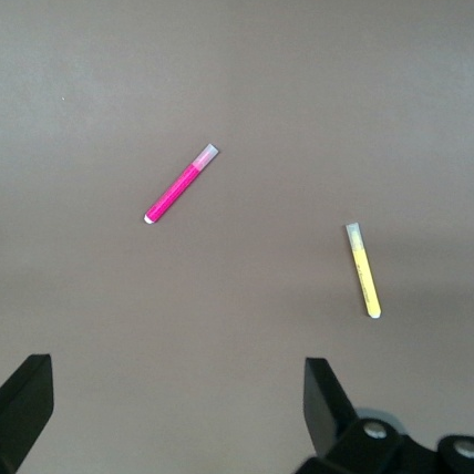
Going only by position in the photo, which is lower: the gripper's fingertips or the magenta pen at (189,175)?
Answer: The gripper's fingertips
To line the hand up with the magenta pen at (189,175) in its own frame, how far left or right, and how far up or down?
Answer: Left 1.3 cm and up 6.0 cm
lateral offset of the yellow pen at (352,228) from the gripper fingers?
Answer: Right 20.1 cm
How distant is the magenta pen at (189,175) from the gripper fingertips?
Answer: 41.2 cm
